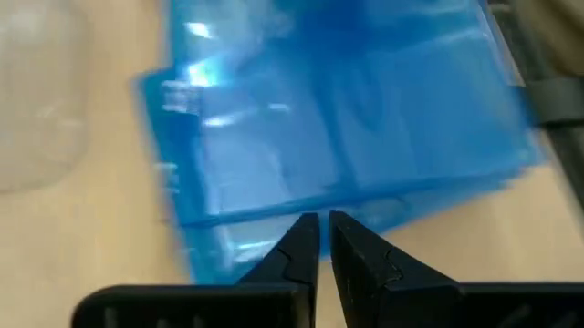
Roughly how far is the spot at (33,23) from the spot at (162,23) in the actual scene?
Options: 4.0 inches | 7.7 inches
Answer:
4.0 inches
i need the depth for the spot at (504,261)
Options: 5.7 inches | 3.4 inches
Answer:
5.7 inches
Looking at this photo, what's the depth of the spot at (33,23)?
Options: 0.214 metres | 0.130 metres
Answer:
0.214 metres
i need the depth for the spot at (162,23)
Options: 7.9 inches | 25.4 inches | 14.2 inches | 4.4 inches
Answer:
7.9 inches
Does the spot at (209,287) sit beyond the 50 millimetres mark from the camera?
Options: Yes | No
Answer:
No
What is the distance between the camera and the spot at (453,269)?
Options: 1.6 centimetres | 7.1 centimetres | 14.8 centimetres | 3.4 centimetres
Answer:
14.8 centimetres
